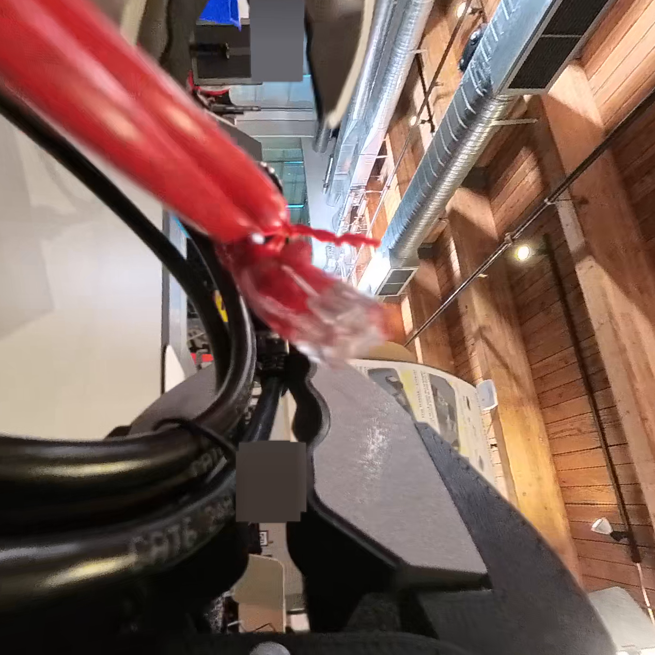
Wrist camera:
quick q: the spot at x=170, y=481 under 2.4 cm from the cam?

No.

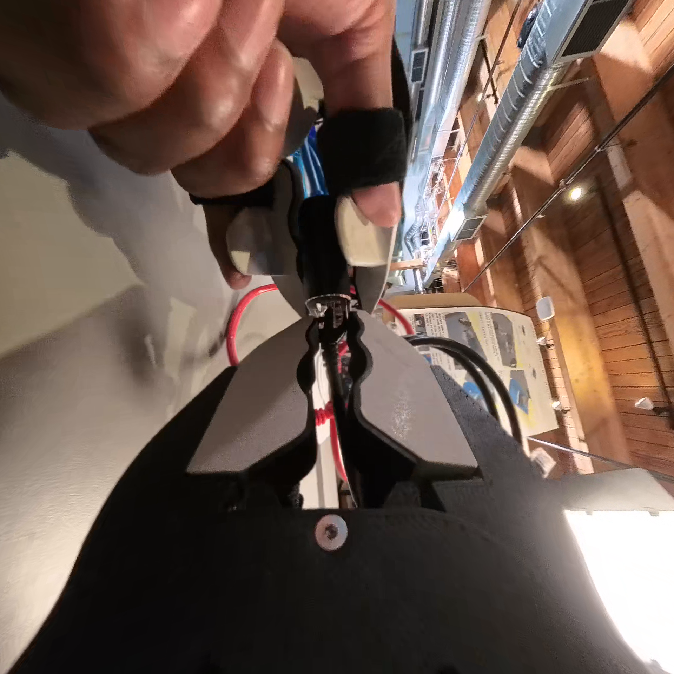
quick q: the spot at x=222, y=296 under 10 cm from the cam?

No.

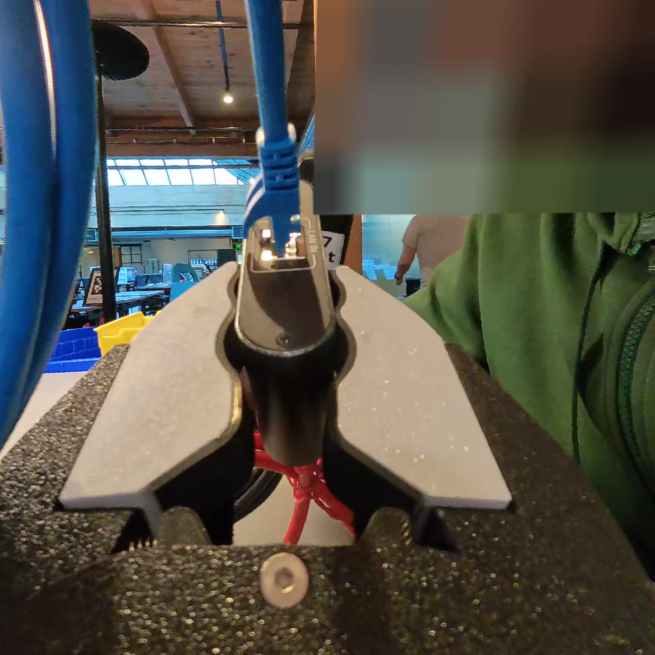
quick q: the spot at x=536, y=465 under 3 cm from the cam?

No.

